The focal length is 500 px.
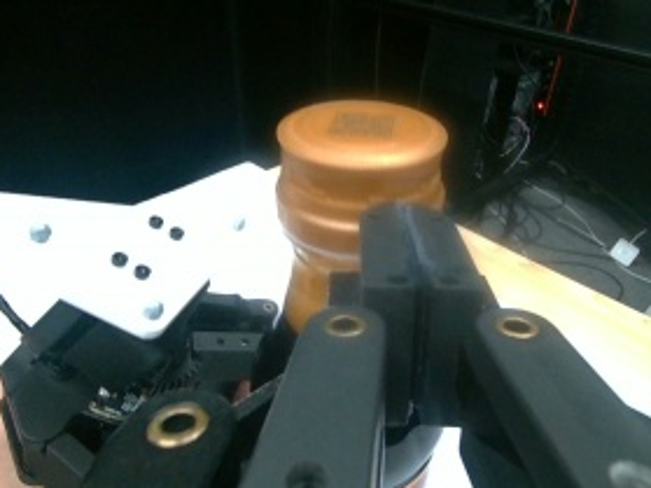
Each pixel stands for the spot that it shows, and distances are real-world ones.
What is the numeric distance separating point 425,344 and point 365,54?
1.411m

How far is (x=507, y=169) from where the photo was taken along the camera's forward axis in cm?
180.3

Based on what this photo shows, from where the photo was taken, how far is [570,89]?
175.5cm

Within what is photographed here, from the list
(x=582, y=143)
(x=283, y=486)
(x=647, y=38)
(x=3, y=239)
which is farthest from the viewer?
(x=582, y=143)

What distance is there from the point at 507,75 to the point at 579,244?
2.030ft

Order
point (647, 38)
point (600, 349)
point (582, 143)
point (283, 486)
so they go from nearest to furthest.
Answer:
1. point (283, 486)
2. point (600, 349)
3. point (647, 38)
4. point (582, 143)

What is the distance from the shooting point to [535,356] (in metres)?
0.061

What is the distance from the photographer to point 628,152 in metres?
1.576

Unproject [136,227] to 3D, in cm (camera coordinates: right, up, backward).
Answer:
(-5.3, 0.5, -14.6)

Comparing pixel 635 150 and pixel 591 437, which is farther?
pixel 635 150

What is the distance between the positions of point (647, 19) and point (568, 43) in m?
0.825

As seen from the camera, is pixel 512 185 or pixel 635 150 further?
pixel 512 185

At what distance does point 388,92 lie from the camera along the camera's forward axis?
1.497 m

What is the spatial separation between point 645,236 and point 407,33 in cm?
99.1

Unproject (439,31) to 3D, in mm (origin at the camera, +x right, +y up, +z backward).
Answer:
(341, 632, -1459)

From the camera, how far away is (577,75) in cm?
170.8

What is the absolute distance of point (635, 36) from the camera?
1517 mm

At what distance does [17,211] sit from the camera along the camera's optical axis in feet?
0.428

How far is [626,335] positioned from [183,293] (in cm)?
39.9

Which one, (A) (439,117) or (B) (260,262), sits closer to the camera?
(B) (260,262)

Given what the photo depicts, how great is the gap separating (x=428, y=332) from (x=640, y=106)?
69.94 inches

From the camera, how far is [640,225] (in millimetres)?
1583

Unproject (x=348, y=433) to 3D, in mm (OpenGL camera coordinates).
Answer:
(3, -20, -53)
